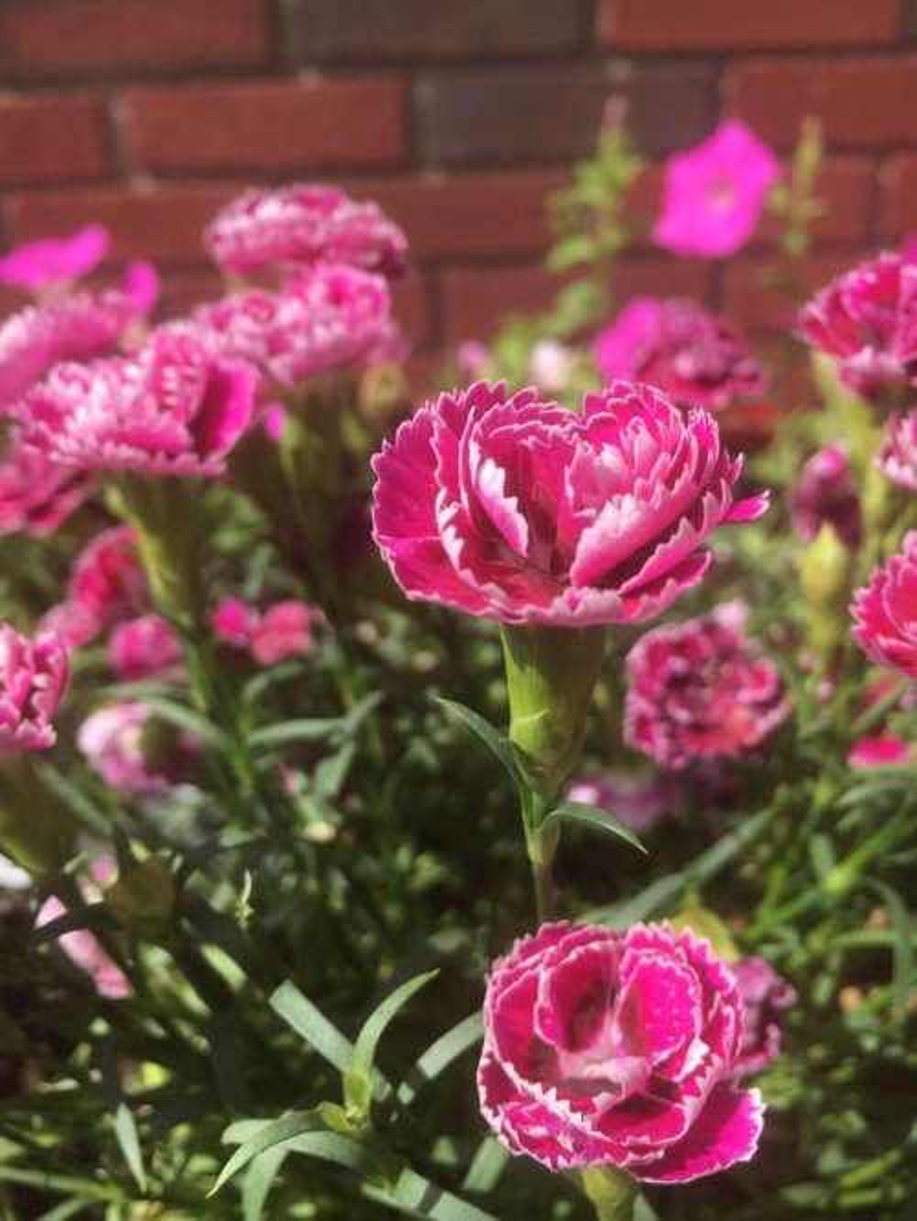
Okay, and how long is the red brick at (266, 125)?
Approximately 0.19 meters.
